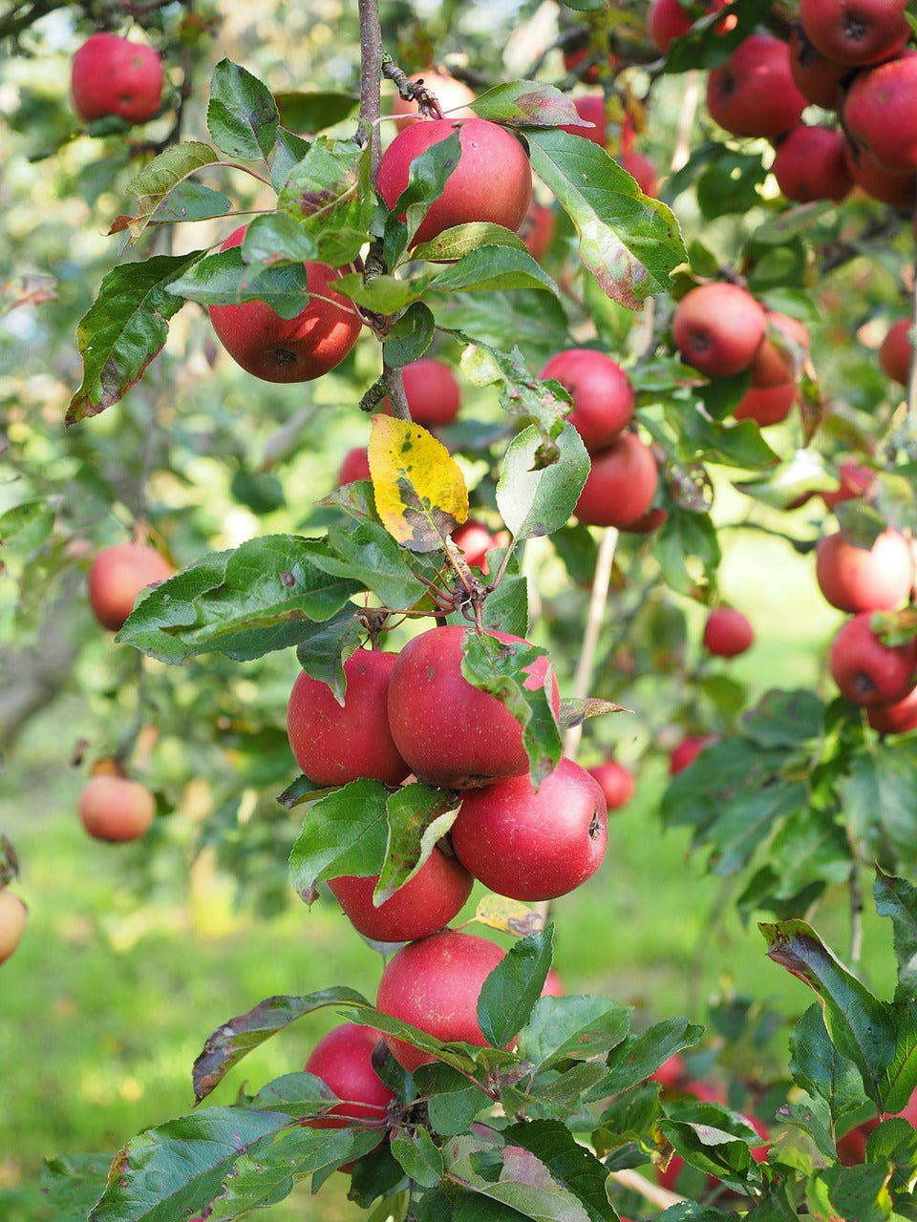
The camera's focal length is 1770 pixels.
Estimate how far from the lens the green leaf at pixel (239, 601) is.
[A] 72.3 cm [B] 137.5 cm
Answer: A
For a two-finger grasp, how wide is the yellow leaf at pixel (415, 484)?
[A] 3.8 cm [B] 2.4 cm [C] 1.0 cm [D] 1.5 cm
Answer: A
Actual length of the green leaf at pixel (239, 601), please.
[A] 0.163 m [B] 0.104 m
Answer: B
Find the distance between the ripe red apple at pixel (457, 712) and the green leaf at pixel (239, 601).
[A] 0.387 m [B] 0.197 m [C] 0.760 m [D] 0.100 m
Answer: D
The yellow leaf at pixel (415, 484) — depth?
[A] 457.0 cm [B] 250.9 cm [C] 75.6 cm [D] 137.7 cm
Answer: C
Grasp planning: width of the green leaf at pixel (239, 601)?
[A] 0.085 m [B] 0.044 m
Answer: B
